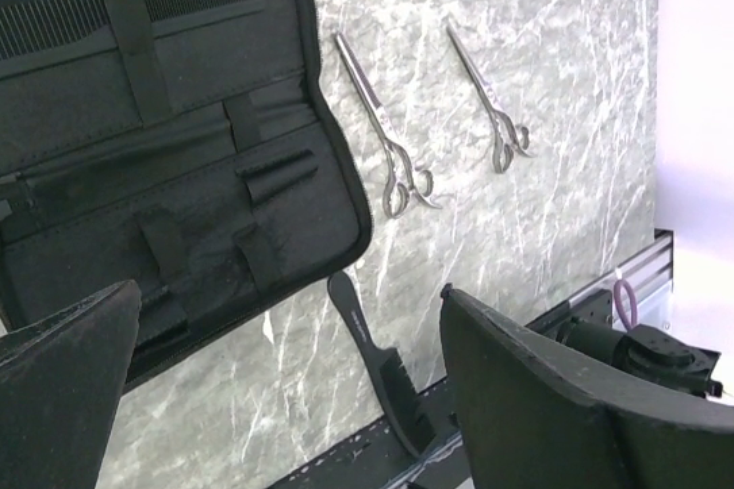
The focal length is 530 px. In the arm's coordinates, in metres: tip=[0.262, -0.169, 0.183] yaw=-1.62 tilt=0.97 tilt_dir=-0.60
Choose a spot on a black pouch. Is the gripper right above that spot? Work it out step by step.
Black pouch: pixel (108, 106)
Going straight down, the gripper lands at: (118, 242)
Offset right in the picture: about -0.002 m
Offset up in the picture: about 0.070 m
Picture right, in the arm's axes = (cos(yaw), sin(yaw)) = (cos(-1.62), sin(-1.62)) = (-0.049, -0.999)
Picture up, in the arm's axes = (-sin(yaw), cos(yaw)) = (0.999, -0.049)
Move = offset right * picture right + offset up * picture up = -0.002 * (-0.049, -0.999) + 0.070 * (0.999, -0.049) = (0.070, -0.001) m
Target = tip + move = (0.262, -0.169) + (0.070, -0.001) = (0.332, -0.170) m
Length of the move = sqrt(0.070^2 + (-0.001)^2) = 0.070 m
Lined up (within 0.02 m)? 0.070 >= 0.02, so no
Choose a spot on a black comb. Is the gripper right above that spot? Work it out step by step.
Black comb: pixel (389, 380)
Going straight down, the gripper lands at: (118, 242)
Offset right in the picture: about 0.219 m
Offset up in the picture: about -0.128 m
Picture right, in the arm's axes = (cos(yaw), sin(yaw)) = (cos(-1.62), sin(-1.62)) = (-0.049, -0.999)
Picture up, in the arm's axes = (-sin(yaw), cos(yaw)) = (0.999, -0.049)
Move = offset right * picture right + offset up * picture up = 0.219 * (-0.049, -0.999) + (-0.128) * (0.999, -0.049) = (-0.139, -0.213) m
Target = tip + move = (0.262, -0.169) + (-0.139, -0.213) = (0.123, -0.382) m
Length of the move = sqrt((-0.139)^2 + (-0.213)^2) = 0.254 m
Lined up (within 0.02 m)? 0.254 >= 0.02, so no
